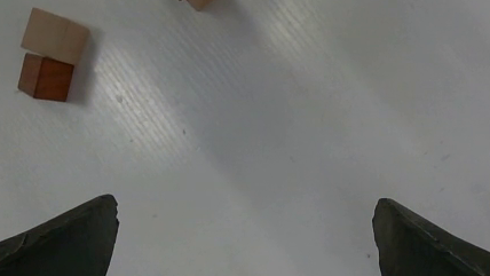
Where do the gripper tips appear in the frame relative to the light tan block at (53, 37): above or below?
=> Below
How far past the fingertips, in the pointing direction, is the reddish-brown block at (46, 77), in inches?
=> 6.2 inches
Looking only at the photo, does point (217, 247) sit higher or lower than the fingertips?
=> Lower
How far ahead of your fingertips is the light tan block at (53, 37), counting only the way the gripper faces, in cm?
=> 18.1 centimeters
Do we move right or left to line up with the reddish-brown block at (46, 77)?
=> Left
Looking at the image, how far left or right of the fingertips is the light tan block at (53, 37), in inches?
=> Left 5.6 inches
